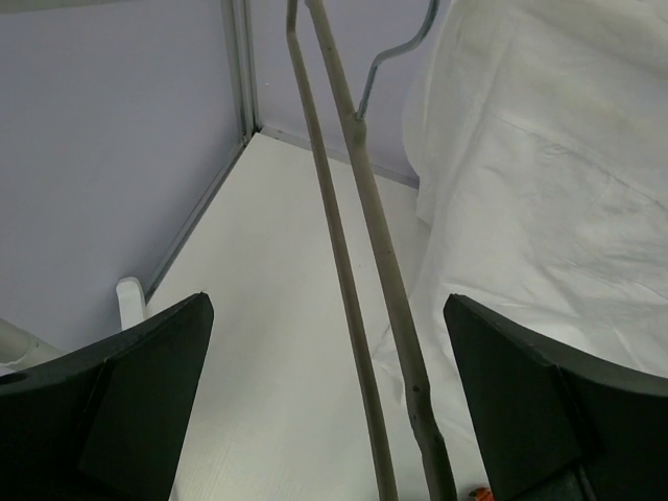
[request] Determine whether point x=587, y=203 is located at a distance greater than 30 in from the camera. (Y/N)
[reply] N
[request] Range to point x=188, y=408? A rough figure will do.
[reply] around 13 cm
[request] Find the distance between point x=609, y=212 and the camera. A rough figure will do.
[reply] around 35 cm
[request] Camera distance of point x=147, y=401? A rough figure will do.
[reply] around 10 cm
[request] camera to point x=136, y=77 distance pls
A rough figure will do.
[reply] around 44 cm
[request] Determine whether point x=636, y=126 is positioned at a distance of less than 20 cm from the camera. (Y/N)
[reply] N
